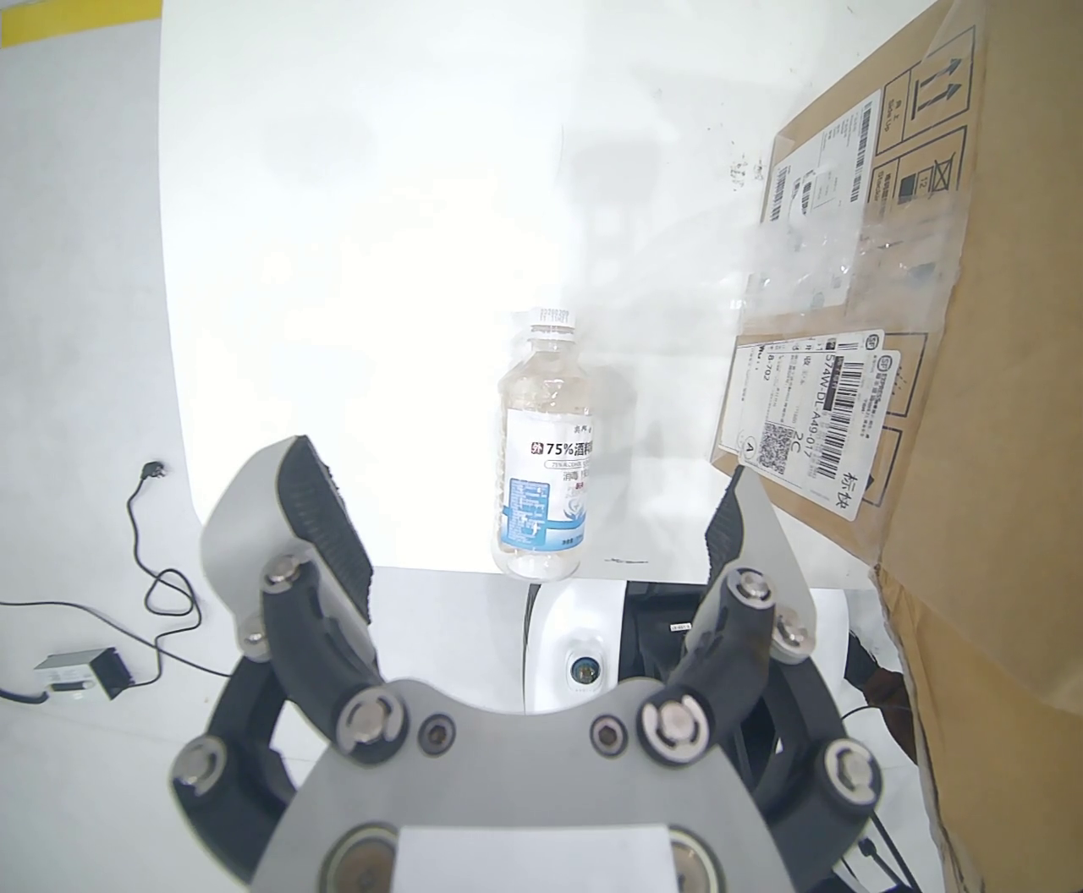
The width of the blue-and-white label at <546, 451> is 52 mm.
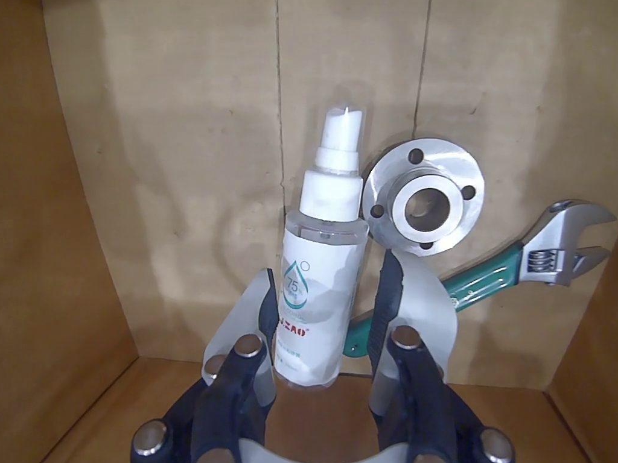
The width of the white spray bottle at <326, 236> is 37 mm.
